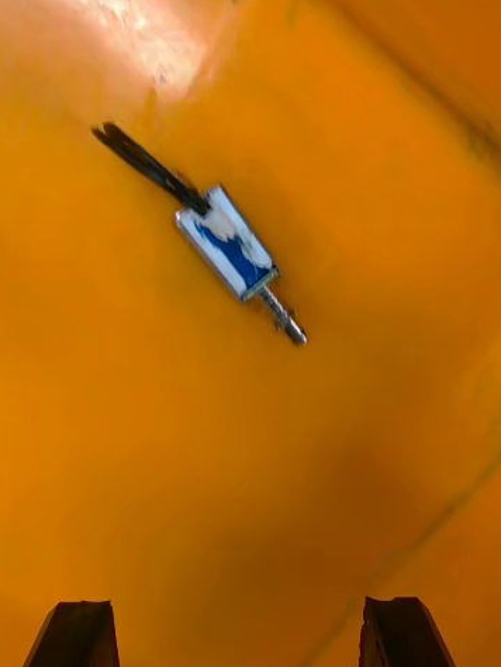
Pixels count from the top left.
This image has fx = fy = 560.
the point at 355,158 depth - 6 inches.
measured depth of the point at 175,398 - 7 inches.
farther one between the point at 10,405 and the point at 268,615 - The point at 268,615.
